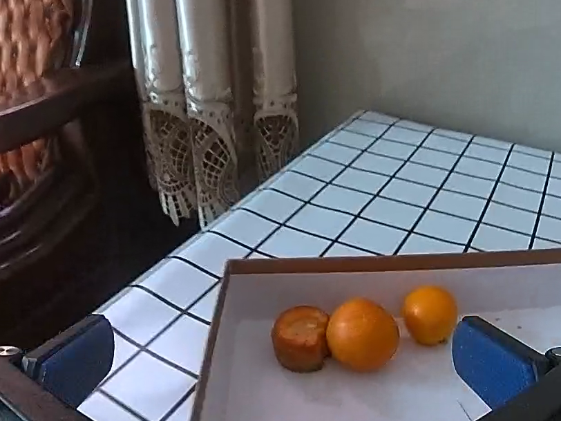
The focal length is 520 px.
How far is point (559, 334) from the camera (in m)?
0.273
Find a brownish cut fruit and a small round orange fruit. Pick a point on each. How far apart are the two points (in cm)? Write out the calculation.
Brownish cut fruit: at (298, 334), depth ≈ 26.4 cm
Small round orange fruit: at (363, 334), depth ≈ 25.2 cm
Gap in the image plane ≈ 3.3 cm
Depth gap = 26.4 - 25.2 = 1.2 cm
Straight-line distance = √(gap in the image plane² + depth gap²) = √(3.3² + 1.2²) = 3.5 cm
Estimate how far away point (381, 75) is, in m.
0.604
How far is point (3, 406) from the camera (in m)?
0.074
